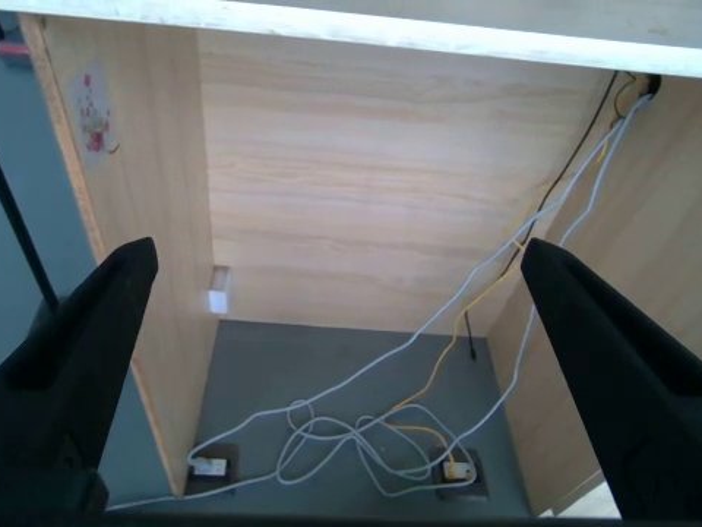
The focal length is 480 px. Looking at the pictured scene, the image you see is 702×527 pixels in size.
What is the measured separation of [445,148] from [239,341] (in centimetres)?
69.5

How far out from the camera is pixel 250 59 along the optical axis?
81.3 centimetres

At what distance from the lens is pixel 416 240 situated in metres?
1.12

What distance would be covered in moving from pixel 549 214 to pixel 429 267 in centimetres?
27.9

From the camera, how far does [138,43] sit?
513 millimetres

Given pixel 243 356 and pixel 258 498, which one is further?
pixel 243 356

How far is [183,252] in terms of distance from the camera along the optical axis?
0.80 m

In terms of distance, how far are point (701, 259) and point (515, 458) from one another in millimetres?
642

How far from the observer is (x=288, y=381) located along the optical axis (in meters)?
1.20

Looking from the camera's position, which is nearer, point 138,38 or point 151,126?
point 138,38

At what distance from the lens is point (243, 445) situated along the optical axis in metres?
1.08

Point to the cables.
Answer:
[397, 439]

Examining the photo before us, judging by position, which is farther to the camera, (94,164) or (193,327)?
(193,327)

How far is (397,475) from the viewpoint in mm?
1094

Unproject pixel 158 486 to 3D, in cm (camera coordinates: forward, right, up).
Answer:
(98.4, -39.9, -46.6)

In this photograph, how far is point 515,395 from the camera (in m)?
1.20

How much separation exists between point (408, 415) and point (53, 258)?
1.03 m

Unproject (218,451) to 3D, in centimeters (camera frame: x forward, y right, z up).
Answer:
(106.8, -29.5, -42.2)
